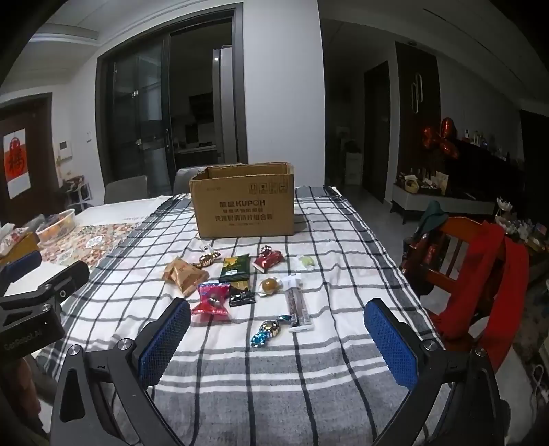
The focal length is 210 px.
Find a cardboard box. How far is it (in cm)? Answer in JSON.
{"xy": [239, 200], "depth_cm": 45.7}
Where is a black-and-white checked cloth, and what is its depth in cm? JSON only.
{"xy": [321, 386], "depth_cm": 19.2}
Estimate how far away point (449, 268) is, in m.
0.454
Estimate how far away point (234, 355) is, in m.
0.233
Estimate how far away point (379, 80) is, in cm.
220.2
